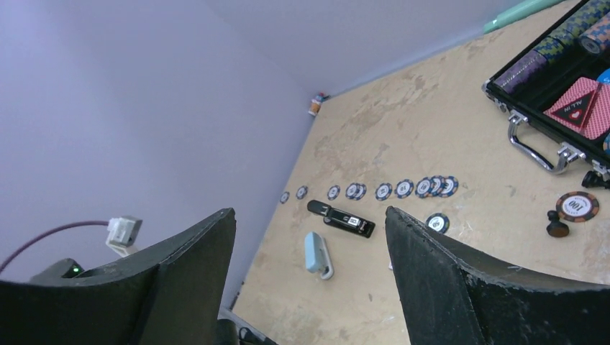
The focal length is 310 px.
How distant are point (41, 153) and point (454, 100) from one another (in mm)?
873

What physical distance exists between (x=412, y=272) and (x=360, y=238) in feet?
1.655

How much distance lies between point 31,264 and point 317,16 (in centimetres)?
86.3

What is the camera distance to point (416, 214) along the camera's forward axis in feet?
1.756

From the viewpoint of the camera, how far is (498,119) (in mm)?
508

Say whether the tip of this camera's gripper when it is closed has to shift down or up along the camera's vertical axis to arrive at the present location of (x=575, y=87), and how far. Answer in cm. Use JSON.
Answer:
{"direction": "up", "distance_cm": 14.7}

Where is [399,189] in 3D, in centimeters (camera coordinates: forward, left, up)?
(59.1, -16.8, -2.4)

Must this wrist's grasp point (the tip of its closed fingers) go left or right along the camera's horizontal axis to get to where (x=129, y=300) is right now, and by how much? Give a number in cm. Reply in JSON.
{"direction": "left", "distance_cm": 3.6}

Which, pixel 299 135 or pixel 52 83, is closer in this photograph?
pixel 52 83

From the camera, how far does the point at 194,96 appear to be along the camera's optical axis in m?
0.873

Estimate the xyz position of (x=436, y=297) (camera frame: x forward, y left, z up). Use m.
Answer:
(0.090, -0.037, -0.035)

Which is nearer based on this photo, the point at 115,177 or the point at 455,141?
the point at 455,141

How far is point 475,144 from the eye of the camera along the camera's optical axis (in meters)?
0.517

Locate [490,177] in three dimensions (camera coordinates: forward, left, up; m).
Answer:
(0.467, -0.271, -0.002)

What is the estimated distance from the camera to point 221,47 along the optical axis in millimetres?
930

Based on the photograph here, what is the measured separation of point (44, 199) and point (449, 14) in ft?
3.152

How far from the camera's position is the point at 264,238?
88.8 centimetres

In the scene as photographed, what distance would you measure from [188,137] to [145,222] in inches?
9.75

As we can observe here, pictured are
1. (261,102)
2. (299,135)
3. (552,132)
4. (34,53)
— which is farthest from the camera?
(299,135)

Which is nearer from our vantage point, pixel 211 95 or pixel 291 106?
pixel 211 95

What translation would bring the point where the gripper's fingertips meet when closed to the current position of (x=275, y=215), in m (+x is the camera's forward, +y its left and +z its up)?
(0.760, 0.099, -0.087)

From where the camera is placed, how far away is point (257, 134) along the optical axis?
0.976 metres

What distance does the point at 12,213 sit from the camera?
0.636m

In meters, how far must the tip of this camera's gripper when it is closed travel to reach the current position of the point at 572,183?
0.401

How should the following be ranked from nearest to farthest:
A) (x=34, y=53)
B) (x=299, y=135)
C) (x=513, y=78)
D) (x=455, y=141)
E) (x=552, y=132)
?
(x=552, y=132)
(x=513, y=78)
(x=455, y=141)
(x=34, y=53)
(x=299, y=135)

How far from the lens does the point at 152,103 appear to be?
0.809 metres

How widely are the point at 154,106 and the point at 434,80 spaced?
2.266 feet
